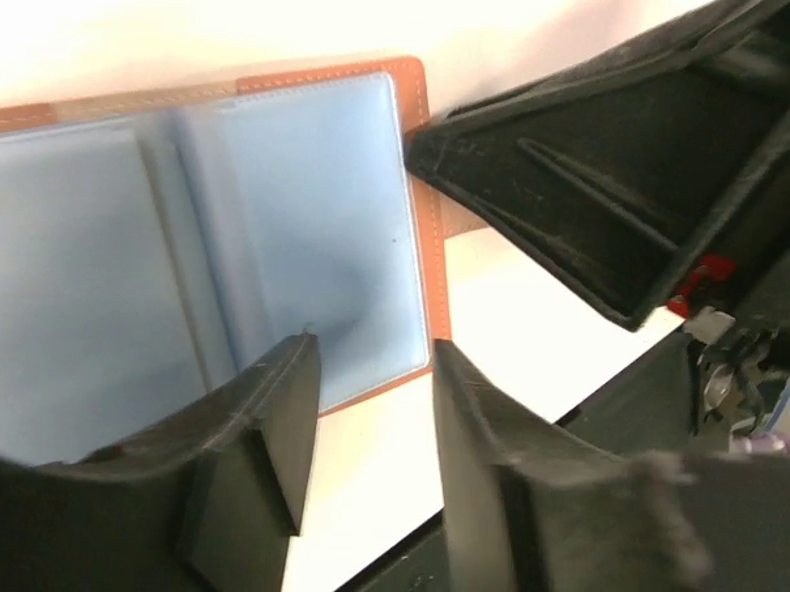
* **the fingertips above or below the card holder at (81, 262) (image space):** below
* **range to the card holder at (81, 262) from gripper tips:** 7 cm
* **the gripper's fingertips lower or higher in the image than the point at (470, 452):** higher
